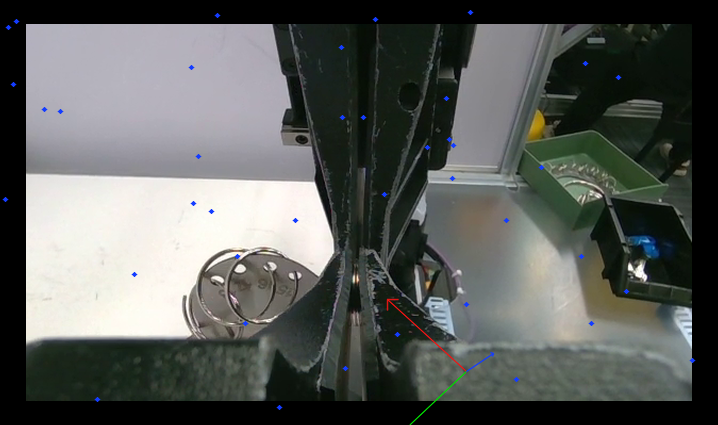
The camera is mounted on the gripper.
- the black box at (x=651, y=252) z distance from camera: 0.754 meters
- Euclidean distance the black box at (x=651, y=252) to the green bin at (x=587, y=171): 0.215 meters
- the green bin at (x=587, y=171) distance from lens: 0.908 meters
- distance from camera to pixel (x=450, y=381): 0.032 meters
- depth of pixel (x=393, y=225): 0.186 meters
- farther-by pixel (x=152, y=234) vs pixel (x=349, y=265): 0.627 meters
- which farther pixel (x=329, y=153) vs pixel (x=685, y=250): Pixel (x=685, y=250)
